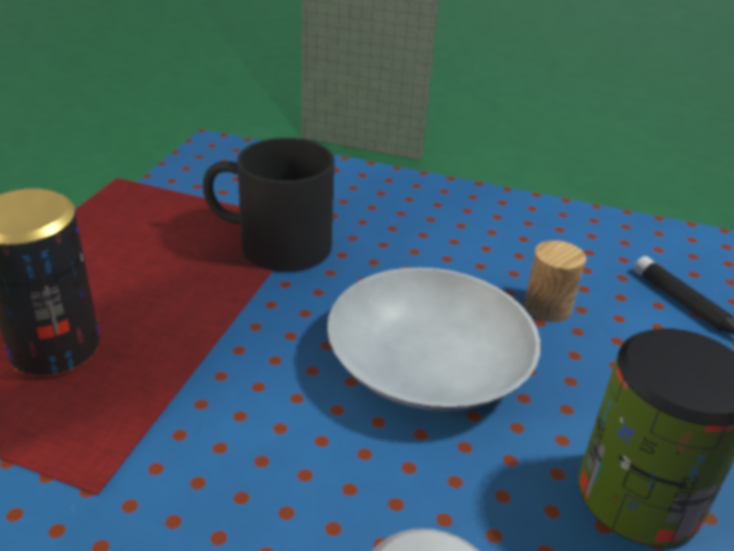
Q1. The spot at <411, 66> is further than the mug @ <280, 210> by how much? (in inches) Format: JSON
A1. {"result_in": 65.1}

Q2. What's the camera's distance to the can @ <36, 280>? (in inches) Format: JSON
A2. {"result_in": 18.7}

Q3. Hey, which is nearer the camera, the marker @ <688, 297> or the spot at <500, 375>? Format: JSON
A3. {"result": "spot at <500, 375>"}

Q4. What's the spatial distance between the marker @ <688, 297> and the mug @ <280, 210>? (in inches) Format: JSON
A4. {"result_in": 13.5}

Q5. closer one? the spot at <522, 241> / the spot at <301, 211>
Format: JSON
A5. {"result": "spot at <301, 211>"}

Q6. What's the z-distance of the spot at <566, 161> from the camera? (in inches) Format: JSON
A6. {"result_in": 97.6}

Q7. What's the depth to the spot at <152, 265>? (in inches) Format: JSON
A7. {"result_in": 25.3}

